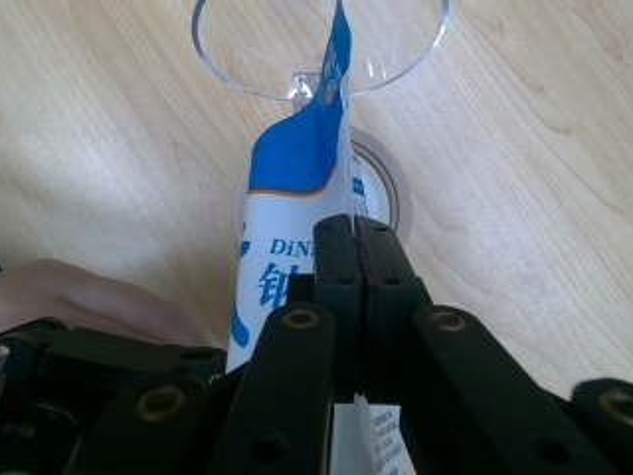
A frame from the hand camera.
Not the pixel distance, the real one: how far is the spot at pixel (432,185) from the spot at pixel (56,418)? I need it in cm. 23.8cm
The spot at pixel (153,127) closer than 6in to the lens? no
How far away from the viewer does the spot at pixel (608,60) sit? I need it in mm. 286mm
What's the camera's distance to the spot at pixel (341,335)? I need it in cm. 8.2cm
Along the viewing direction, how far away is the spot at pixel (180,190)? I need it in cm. 27.8cm
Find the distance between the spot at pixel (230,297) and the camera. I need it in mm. 280mm
